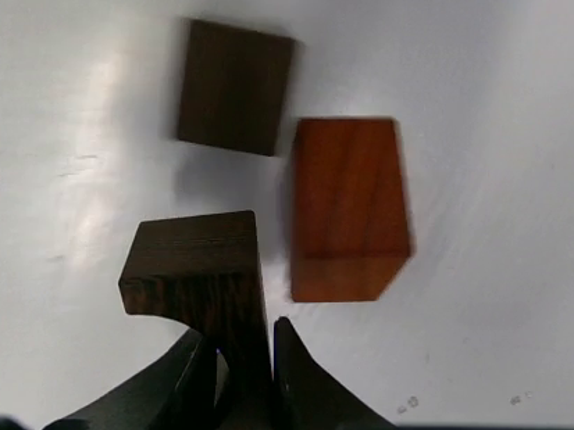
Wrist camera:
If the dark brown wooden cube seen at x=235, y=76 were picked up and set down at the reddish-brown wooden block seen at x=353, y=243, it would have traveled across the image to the right.
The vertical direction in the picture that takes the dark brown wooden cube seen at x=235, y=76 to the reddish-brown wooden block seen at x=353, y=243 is down.
